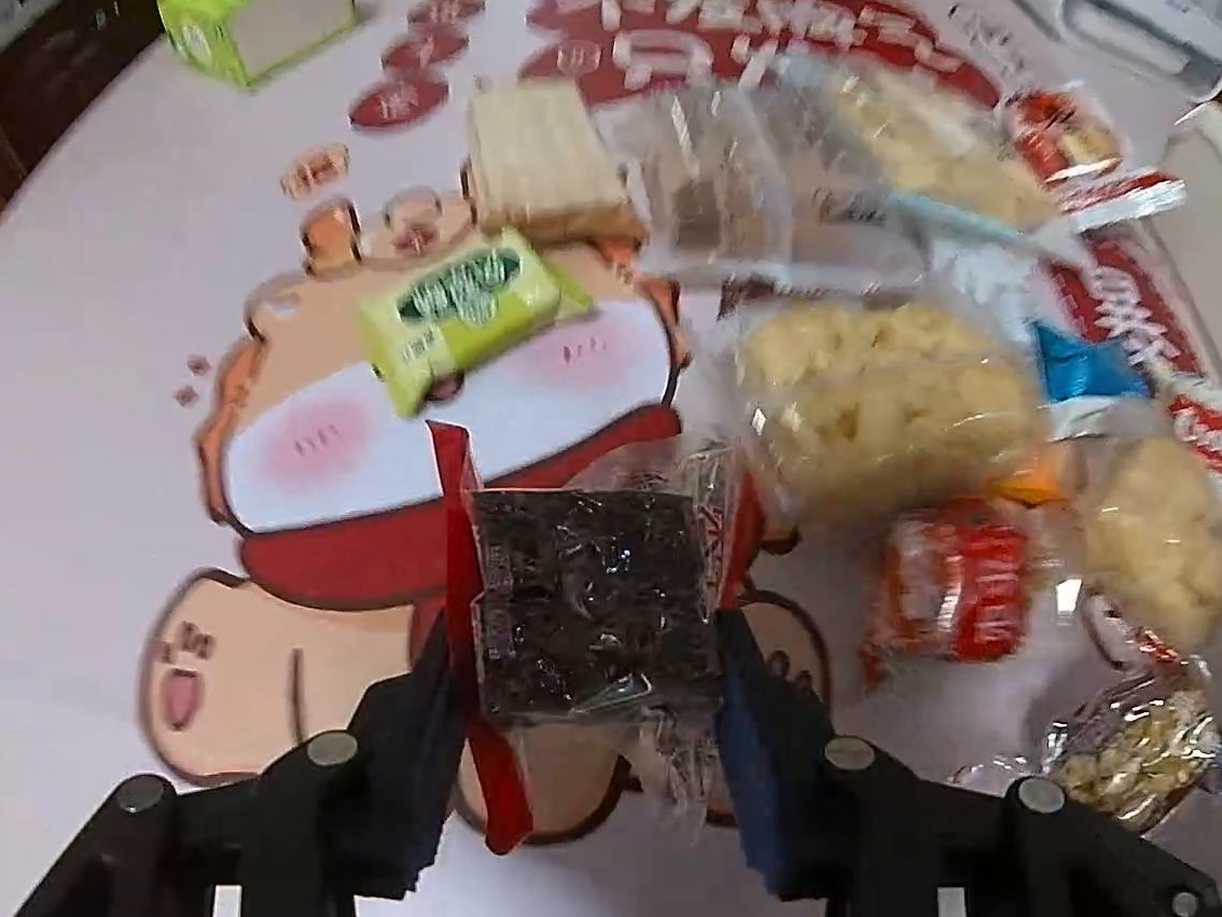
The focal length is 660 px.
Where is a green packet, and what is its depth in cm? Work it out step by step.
Pixel: (462, 310)
Opposite edges: (374, 365), (546, 264)
Size in pixels = sqrt((546 - 374)^2 + (365 - 264)^2) = 199 px
Actual size ≈ 6.8 cm
Depth = focal length * actual size / size in pixels = 660 * 6.8 / 199 = 22.6 cm
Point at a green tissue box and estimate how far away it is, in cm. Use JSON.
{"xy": [235, 28], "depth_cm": 30.6}
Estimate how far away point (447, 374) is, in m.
0.210
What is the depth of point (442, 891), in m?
0.143
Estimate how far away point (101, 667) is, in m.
0.171
